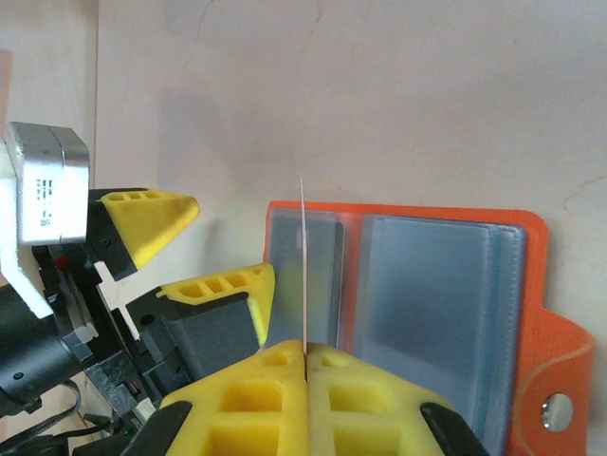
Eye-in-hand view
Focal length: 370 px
### Of the surface at (243,27) and the surface at (93,335), which sits deeper in the scene? Format: JSON
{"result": "surface at (243,27)"}

### So how far away from us is the surface at (223,316) in this picture? (in cm) Format: JSON
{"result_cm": 16.3}

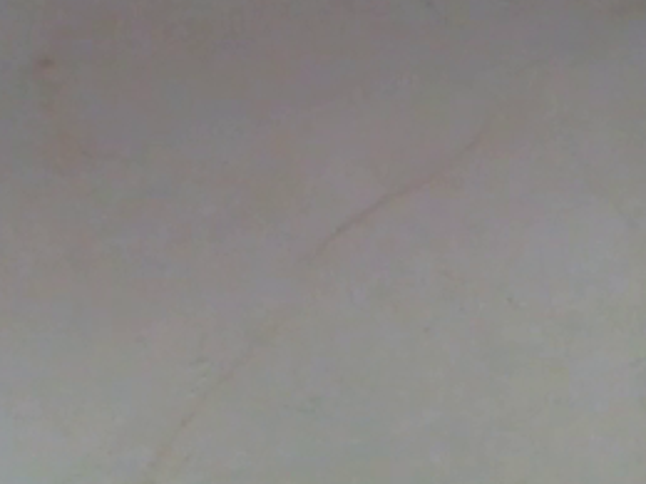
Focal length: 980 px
### So how far away from us is the surface at (120,145) in this picture? (in cm) Format: JSON
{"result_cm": 13.1}

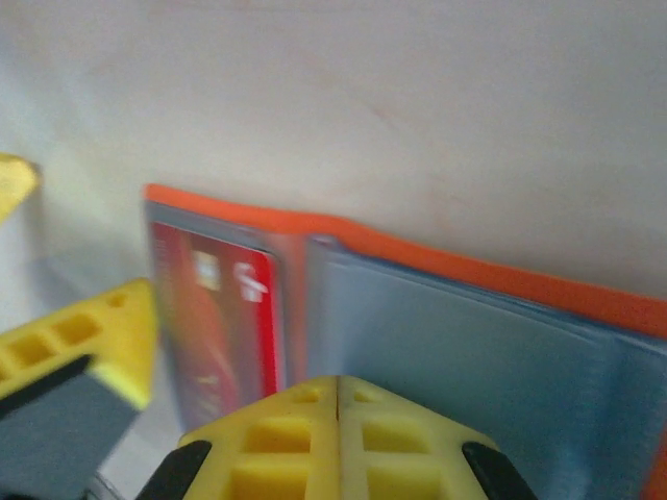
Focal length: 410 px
### So how far away from us is the surface at (89,164) in this picture? (in cm) Format: JSON
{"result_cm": 15.8}

